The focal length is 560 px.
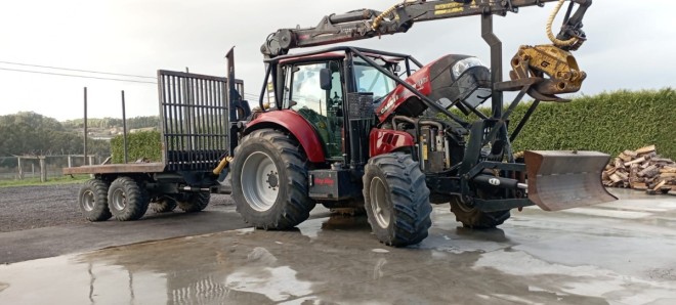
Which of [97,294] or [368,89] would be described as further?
[368,89]

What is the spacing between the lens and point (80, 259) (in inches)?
237

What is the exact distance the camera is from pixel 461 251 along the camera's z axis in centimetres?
582

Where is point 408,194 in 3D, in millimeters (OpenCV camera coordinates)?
(715, 433, 5672)

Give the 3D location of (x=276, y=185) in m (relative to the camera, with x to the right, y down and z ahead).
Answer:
(-0.86, 0.46, 7.75)

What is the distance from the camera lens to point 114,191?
9.62m

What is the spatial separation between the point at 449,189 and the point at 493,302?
8.37 ft

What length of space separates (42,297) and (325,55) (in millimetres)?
4313

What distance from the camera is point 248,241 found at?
688 cm

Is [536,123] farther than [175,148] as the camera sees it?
Yes

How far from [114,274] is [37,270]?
94 cm

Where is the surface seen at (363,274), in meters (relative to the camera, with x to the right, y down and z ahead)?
(0.22, 1.08, 4.91)

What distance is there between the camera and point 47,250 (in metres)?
6.72

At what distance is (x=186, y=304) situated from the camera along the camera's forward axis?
165 inches

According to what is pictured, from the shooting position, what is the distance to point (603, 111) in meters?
14.9

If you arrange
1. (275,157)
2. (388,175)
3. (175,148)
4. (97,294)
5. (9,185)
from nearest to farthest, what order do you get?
(97,294) → (388,175) → (275,157) → (175,148) → (9,185)

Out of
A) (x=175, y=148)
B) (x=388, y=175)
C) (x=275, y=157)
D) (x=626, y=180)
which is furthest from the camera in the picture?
(x=626, y=180)

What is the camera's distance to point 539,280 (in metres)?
4.51

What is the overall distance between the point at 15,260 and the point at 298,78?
4086mm

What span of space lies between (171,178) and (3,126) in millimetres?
37348

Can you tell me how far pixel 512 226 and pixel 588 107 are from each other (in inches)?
359

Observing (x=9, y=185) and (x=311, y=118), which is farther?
(x=9, y=185)

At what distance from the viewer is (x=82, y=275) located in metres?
5.23
